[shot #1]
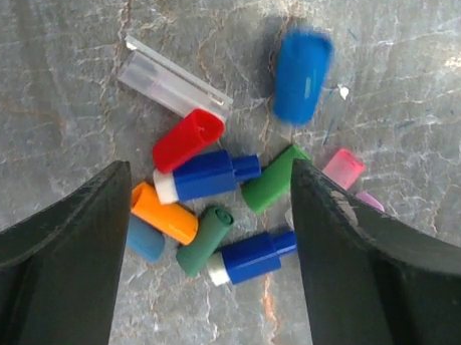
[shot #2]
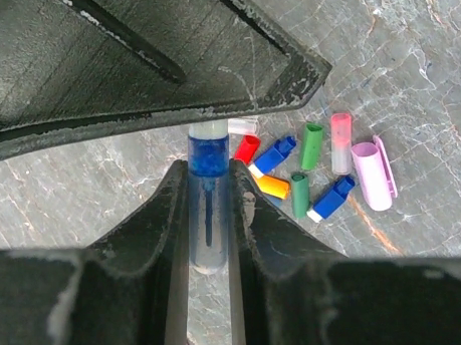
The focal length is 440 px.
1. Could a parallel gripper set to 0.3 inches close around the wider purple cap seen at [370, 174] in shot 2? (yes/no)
no
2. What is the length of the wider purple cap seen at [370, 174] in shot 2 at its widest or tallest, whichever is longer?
roughly 1.7 inches
